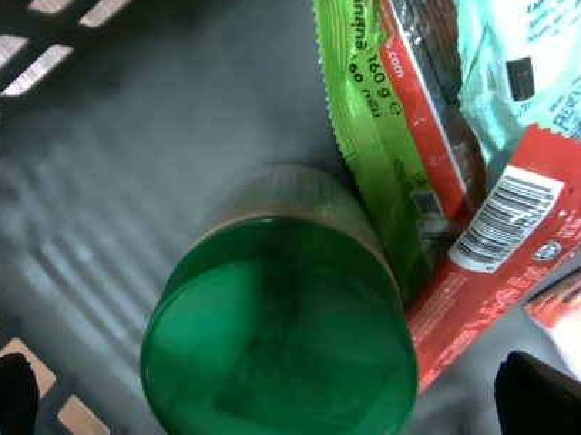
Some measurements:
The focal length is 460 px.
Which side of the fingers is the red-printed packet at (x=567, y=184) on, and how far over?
right: 7.3 centimetres
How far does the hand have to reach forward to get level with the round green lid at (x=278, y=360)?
0.8 centimetres
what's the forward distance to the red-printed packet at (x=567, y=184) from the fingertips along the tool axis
3.3 centimetres
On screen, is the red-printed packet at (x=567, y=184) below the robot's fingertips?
no
